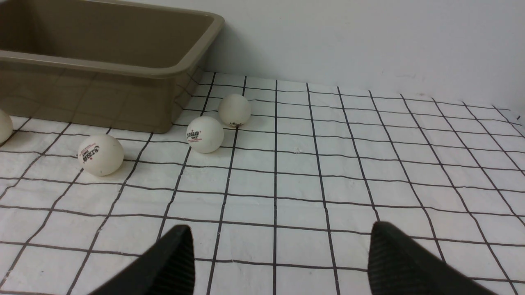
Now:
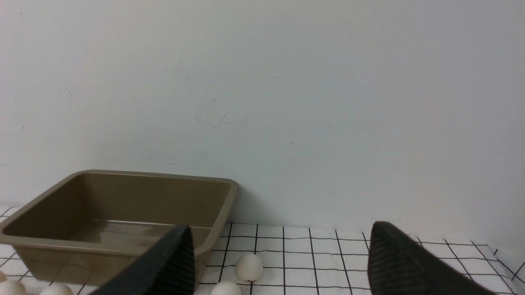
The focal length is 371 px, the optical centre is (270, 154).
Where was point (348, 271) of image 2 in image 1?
[351, 123]
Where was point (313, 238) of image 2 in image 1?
[311, 92]
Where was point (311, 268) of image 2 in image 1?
[307, 118]
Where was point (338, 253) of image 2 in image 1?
[339, 107]
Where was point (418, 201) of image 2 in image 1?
[441, 52]
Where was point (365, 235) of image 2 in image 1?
[372, 93]
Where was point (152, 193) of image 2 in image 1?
[116, 24]
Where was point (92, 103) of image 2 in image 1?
out of view
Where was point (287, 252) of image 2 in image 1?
[280, 103]
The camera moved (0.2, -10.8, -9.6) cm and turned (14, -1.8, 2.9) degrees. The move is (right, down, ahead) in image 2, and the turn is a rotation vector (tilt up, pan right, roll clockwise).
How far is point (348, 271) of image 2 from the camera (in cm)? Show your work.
In image 1: (351, 123)
Lens distortion: small
Without the rotation = (351, 123) rotated by (-14, 1.8, -2.9) degrees = (365, 210)
Shift in y = 210 - 271 = -61 px
Pixels from centre = 210 - 154 = 56 px
Depth = (focal length × move down - pixels from centre × move ahead) / shift = (371 × (-10.8) - 56 × (-9.6)) / (-61) = (-4006.8 - (-537.6)) / (-61) = -3469.2 / (-61) = 56.9 cm
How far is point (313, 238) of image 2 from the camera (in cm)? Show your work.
In image 1: (311, 92)
Lens distortion: small
Without the rotation = (311, 92) rotated by (-14, 1.8, -2.9) degrees = (321, 181)
Shift in y = 181 - 238 = -57 px
Pixels from centre = 181 - 154 = 27 px
Depth = (focal length × move down - pixels from centre × move ahead) / shift = (371 × (-10.8) - 27 × (-9.6)) / (-57) = (-4006.8 - (-259.2)) / (-57) = -3747.6 / (-57) = 65.7 cm
